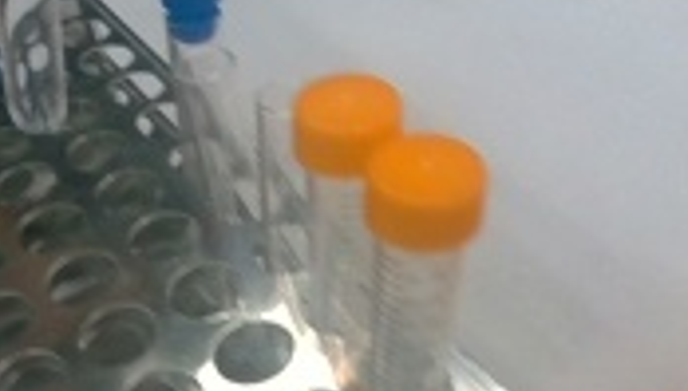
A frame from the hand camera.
From the lens, the spot at pixel (381, 246) is about 6 inches away.
The distance from the camera to the spot at pixel (132, 321) is 8 inches.
As far as I can tell, the spot at pixel (148, 282) is 8 inches from the camera.
The spot at pixel (326, 37) has a depth from the camera of 17 inches.
The scene depth at the spot at pixel (662, 148) is 14 inches.
The estimated depth of the spot at pixel (444, 92) from the camera is 15 inches.
The estimated depth of the spot at pixel (480, 9) from the camera is 17 inches.
